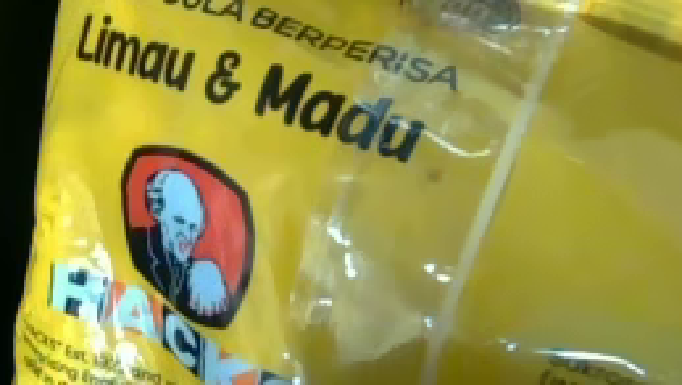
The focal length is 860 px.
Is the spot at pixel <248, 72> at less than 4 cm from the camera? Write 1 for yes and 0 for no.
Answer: 0
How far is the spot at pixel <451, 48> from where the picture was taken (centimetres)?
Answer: 9 cm.
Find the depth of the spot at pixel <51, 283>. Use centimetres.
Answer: 9 cm.
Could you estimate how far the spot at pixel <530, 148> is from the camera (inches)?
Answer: 3 in.
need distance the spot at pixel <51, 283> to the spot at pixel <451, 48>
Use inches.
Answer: 2 in.
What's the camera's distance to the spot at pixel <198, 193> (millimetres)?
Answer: 87 mm.
